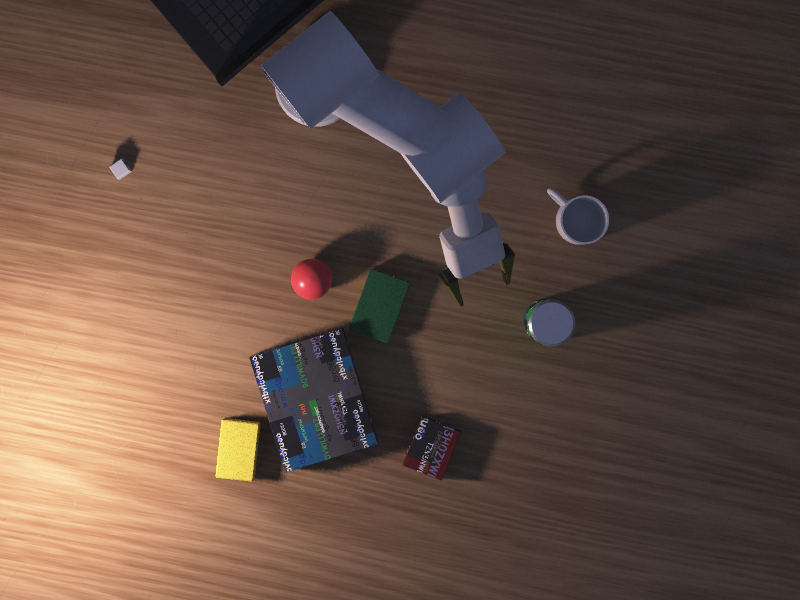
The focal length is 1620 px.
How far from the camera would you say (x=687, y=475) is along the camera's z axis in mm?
2681

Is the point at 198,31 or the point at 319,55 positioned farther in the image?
the point at 198,31

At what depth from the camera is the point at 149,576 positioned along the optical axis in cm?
268.5

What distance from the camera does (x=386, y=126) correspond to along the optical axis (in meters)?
2.03

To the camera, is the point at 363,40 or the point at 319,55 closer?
the point at 319,55

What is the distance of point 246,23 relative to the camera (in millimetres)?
2649

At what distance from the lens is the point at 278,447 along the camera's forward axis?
2.63m

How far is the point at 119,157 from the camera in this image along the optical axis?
266.7 centimetres

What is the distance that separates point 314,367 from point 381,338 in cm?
12.0

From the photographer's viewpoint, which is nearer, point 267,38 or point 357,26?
point 267,38

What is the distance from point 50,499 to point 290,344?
1.573ft

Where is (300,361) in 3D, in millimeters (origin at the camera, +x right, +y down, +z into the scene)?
(-161, 99, 2623)

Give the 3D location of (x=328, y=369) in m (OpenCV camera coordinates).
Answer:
(-0.116, 0.112, 2.623)

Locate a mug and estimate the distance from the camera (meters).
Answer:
(580,218), 2.666 meters

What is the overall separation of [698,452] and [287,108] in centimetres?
88.0

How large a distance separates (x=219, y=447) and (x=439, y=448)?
358 millimetres

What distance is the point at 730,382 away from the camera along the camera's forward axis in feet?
8.79

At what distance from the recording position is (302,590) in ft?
8.81
